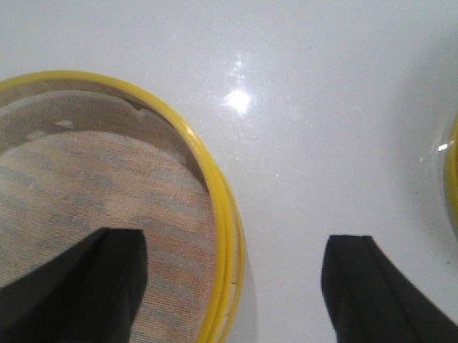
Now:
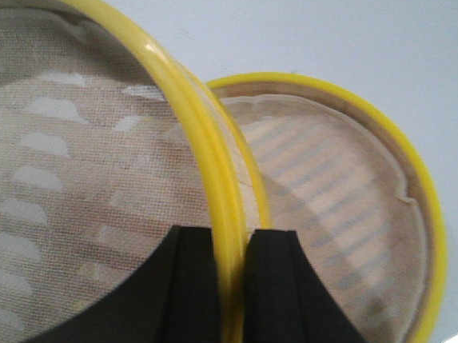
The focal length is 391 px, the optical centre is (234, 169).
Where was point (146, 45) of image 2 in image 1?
moved
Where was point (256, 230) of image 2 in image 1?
on the gripper
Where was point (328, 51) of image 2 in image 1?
out of view
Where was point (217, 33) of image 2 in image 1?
out of view
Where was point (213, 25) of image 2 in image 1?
out of view
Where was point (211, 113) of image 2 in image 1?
moved
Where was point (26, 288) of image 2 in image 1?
out of view
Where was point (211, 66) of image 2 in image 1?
out of view
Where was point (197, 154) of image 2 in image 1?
moved
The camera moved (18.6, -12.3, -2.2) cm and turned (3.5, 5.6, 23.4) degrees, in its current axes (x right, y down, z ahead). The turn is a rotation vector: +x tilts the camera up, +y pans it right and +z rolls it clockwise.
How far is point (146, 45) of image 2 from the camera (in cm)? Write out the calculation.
In image 1: it moved, so can't triangulate
Depth ≈ 11.3 cm
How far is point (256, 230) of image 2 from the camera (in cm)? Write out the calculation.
In image 1: it moves with the camera, so can't triangulate
Depth ≈ 11.3 cm
